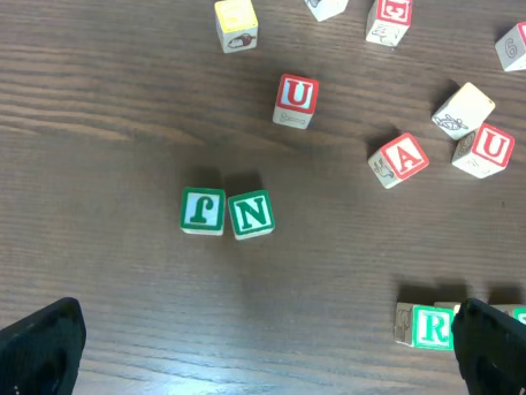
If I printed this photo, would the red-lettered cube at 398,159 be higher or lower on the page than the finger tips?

higher

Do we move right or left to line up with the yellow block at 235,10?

left

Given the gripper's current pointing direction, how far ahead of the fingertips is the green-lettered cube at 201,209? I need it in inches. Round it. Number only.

6

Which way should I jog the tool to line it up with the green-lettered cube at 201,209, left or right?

left

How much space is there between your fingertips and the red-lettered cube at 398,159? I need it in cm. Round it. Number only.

22

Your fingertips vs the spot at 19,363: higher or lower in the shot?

higher

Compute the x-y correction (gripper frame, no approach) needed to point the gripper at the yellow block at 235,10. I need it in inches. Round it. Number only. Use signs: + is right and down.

-1, -3

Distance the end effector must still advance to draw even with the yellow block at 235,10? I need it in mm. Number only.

268

